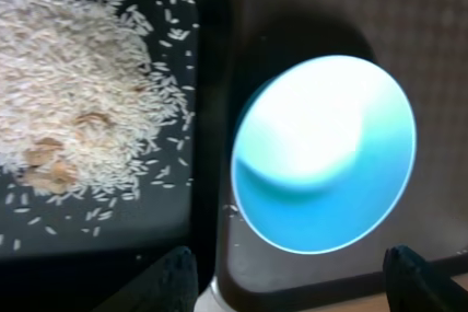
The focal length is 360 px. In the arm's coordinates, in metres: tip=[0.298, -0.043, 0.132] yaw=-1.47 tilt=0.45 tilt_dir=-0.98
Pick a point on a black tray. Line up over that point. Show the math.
Black tray: at (26, 295)
Going straight down, the gripper lands at: (199, 143)
Gap right in the picture ≈ -0.102 m
Gap up in the picture ≈ -0.080 m
Picture right, in the arm's axes = (cos(yaw), sin(yaw)) = (cos(-1.47), sin(-1.47)) = (0.101, -0.995)
Picture up, in the arm's axes = (-sin(yaw), cos(yaw)) = (0.995, 0.101)
Move = gap right * picture right + gap up * picture up = -0.102 * (0.101, -0.995) + (-0.080) * (0.995, 0.101) = (-0.090, 0.093) m
New position = tip + move = (0.298, -0.043) + (-0.090, 0.093) = (0.208, 0.050) m
Distance to move = sqrt((-0.090)^2 + 0.093^2) = 0.129 m
Lined up to begin with (within 0.02 m)? 0.129 >= 0.02, so no
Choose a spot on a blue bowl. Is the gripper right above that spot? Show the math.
Blue bowl: at (325, 148)
Going straight down, the gripper lands at: (199, 143)
Gap right in the picture ≈ 0.087 m
Gap up in the picture ≈ -0.013 m
Picture right, in the arm's axes = (cos(yaw), sin(yaw)) = (cos(-1.47), sin(-1.47)) = (0.101, -0.995)
Picture up, in the arm's axes = (-sin(yaw), cos(yaw)) = (0.995, 0.101)
Move = gap right * picture right + gap up * picture up = 0.087 * (0.101, -0.995) + (-0.013) * (0.995, 0.101) = (-0.004, -0.088) m
New position = tip + move = (0.298, -0.043) + (-0.004, -0.088) = (0.294, -0.131) m
Distance to move = sqrt((-0.004)^2 + (-0.088)^2) = 0.088 m
Lined up (within 0.02 m)? 0.088 >= 0.02, so no
